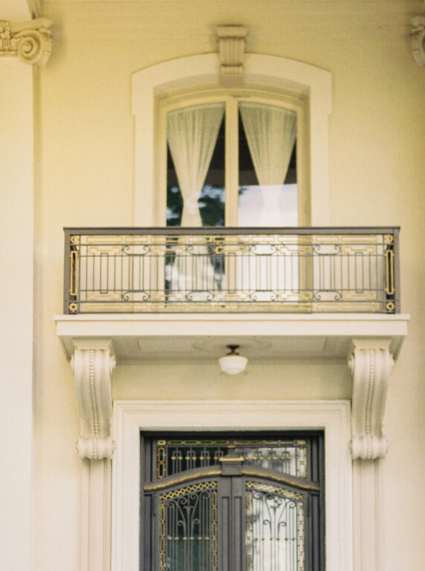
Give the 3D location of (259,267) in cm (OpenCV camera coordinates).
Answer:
(48, -18, 1462)

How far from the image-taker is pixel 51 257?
575 inches

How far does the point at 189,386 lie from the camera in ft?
47.0

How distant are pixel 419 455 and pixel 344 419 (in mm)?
822

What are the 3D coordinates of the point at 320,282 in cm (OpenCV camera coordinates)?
(110, -2, 1445)

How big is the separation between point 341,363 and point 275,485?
1.41 metres

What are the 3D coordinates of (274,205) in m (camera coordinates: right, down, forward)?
(0.65, -0.85, 15.27)

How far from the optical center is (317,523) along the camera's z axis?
46.7ft

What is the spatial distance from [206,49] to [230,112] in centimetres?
70

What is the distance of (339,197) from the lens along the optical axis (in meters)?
14.8

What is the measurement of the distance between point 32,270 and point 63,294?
1.94ft

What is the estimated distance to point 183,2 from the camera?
15342 mm

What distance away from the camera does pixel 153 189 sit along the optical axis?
1494 cm

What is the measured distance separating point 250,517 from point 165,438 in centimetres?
118

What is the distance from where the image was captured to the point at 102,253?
14150 millimetres

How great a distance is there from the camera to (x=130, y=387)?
47.0 ft

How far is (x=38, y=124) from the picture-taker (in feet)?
49.1

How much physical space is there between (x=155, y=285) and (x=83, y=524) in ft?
8.28
